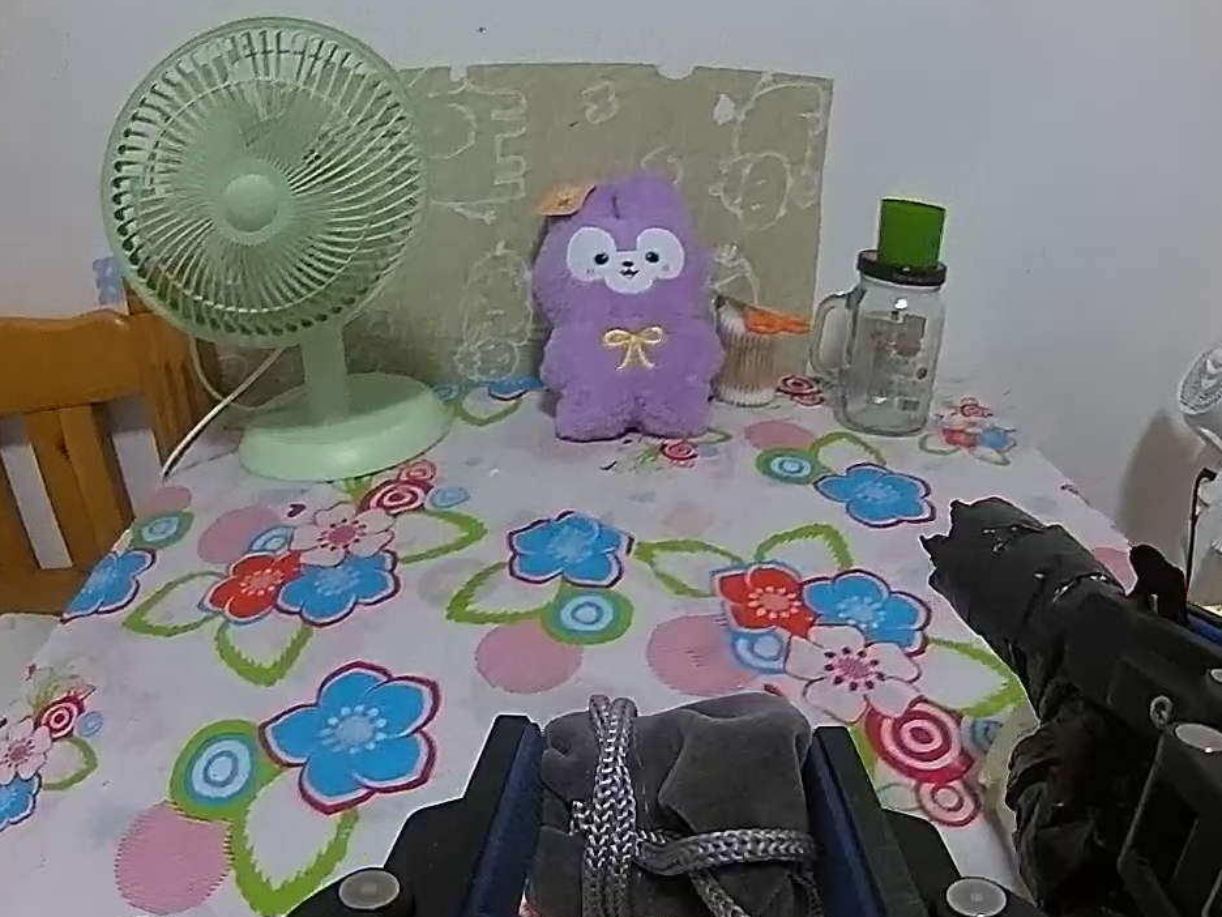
<question>If two balls were rolled at equal speed straight from the camera, one to the purple plush toy and one to the green desk fan, which object would be hit first, the green desk fan or the purple plush toy?</question>
<answer>The green desk fan.</answer>
<question>Suppose a fan blew on the green desk fan from the side that faces away from the centre of the picture. Which way would it get pushed, right or left?</question>
<answer>Right.</answer>
<question>If the purple plush toy and the green desk fan were swept leftward together in the camera's view, which of the purple plush toy or the green desk fan would be at the back, liable to be bumped from behind?</question>
<answer>The purple plush toy.</answer>
<question>If the two were slid sideways, each keeping its distance from the camera, until they overlapped in the picture, which of the purple plush toy or the green desk fan would be on top?</question>
<answer>The green desk fan.</answer>
